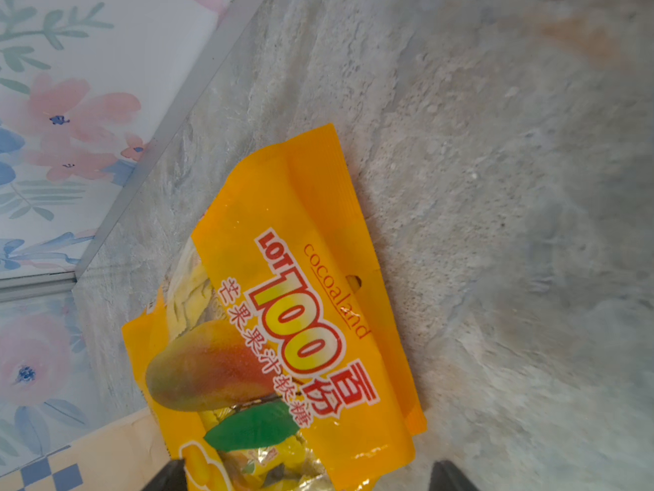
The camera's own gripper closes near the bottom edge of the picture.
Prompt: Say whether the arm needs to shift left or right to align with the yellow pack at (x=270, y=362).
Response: Left

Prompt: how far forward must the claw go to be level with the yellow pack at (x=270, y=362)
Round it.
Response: 5cm

